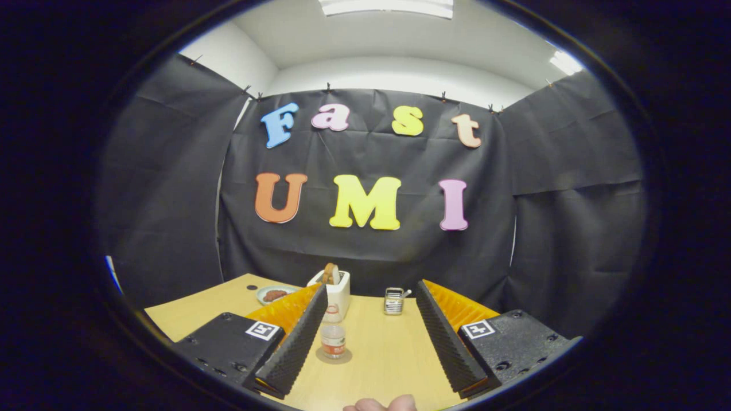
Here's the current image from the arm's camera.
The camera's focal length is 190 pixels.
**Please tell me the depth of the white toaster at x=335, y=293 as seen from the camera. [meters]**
0.508 meters.

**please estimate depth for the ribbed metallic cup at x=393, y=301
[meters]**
0.605 meters.

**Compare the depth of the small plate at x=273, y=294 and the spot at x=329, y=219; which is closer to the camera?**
The small plate at x=273, y=294.

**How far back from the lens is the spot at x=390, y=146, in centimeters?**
101.3 centimeters.

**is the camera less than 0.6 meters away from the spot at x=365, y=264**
Nope.

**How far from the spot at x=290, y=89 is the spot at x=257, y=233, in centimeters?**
132.6 centimeters.

